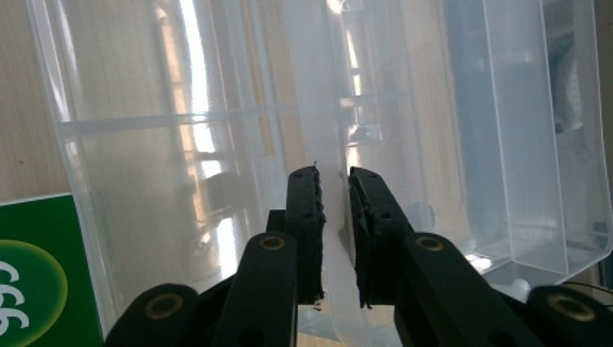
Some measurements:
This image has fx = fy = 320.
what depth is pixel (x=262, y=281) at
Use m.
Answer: ~0.061 metres
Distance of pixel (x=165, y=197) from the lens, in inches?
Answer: ~9.6 inches
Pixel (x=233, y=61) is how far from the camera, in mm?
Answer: ~266 millimetres
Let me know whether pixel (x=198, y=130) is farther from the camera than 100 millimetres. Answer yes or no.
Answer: yes
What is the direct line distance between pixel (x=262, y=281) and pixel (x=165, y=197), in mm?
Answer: ~210 millimetres
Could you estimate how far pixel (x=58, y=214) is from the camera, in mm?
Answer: ~159 millimetres
